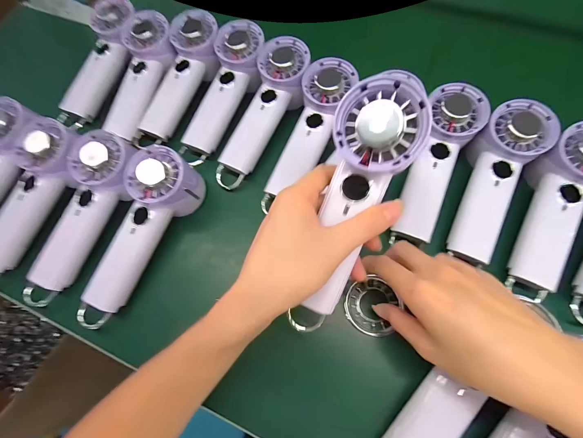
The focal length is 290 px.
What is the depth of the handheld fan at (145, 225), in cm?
31.5
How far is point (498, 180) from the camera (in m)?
0.29
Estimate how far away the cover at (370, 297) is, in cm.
29.1
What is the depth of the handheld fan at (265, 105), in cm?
35.3
